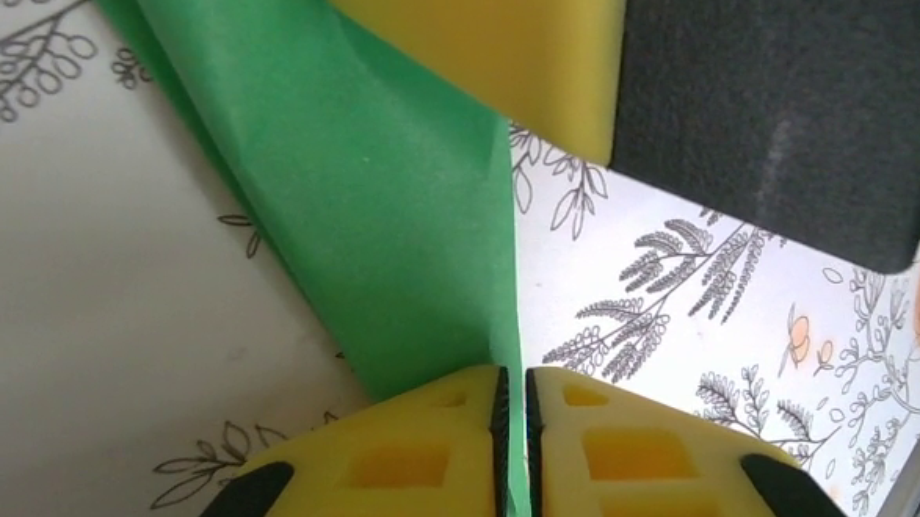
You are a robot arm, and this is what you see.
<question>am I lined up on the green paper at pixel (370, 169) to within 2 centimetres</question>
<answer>Nope.</answer>
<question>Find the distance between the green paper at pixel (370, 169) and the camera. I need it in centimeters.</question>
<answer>7.9 centimetres.</answer>
